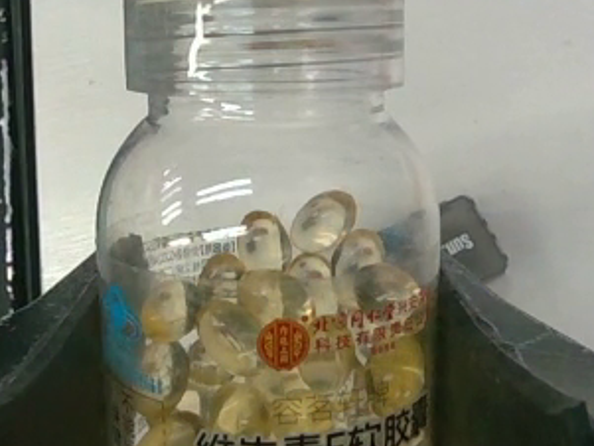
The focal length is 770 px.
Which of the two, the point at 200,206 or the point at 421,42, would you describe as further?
the point at 421,42

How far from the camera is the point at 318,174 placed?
0.091m

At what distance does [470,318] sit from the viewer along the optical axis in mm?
104

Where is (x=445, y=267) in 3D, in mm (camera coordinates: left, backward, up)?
(-24, -129, -7)

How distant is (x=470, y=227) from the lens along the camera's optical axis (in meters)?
0.340

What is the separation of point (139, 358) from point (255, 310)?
1.7 cm

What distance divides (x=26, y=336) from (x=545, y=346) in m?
0.064

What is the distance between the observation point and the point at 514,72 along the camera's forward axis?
0.380 meters

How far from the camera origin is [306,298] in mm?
90

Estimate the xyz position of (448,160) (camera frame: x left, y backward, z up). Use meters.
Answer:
(-0.073, -0.372, 0.030)

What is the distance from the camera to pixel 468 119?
0.376 metres

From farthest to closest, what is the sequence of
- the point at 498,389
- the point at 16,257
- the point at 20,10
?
the point at 20,10, the point at 16,257, the point at 498,389

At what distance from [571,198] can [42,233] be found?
26.0cm

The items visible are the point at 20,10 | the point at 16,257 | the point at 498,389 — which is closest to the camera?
the point at 498,389

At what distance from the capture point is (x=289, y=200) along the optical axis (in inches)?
3.55

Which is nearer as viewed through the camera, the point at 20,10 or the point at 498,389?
the point at 498,389

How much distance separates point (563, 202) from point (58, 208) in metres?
0.249

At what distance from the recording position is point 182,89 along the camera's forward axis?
0.091m

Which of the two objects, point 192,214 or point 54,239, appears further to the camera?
point 54,239

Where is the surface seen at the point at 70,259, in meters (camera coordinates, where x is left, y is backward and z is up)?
(0.114, -0.386, -0.018)

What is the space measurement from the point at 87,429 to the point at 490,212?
0.935 feet

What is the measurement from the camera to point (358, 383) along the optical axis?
0.093 m

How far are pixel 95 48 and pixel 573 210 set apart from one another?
26.2 cm
